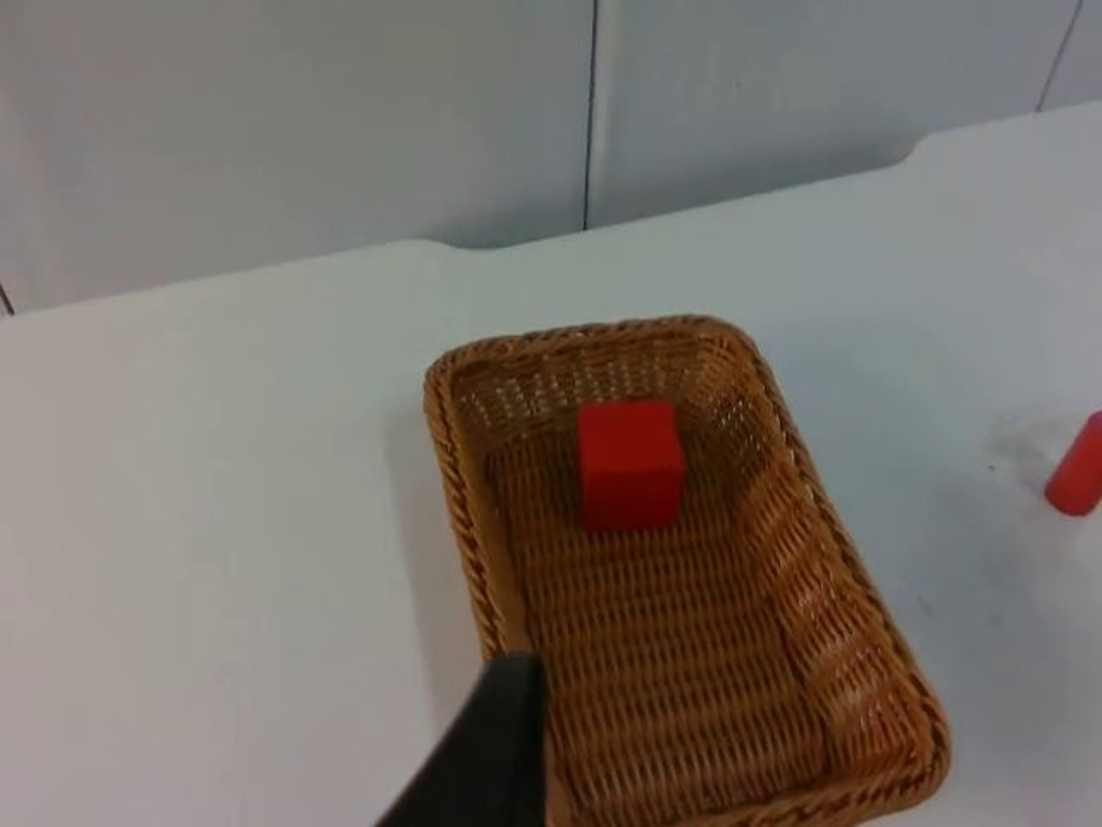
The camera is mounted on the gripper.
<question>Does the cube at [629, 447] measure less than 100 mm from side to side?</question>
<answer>Yep</answer>
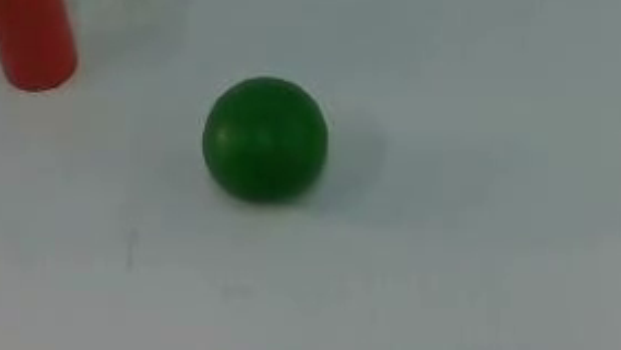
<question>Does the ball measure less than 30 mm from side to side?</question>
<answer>Nope</answer>
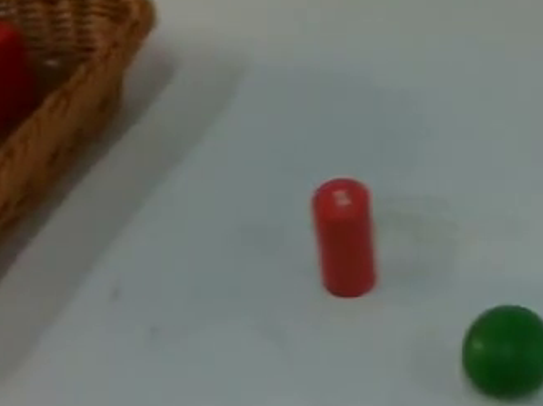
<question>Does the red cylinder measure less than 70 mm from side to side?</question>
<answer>Yep</answer>
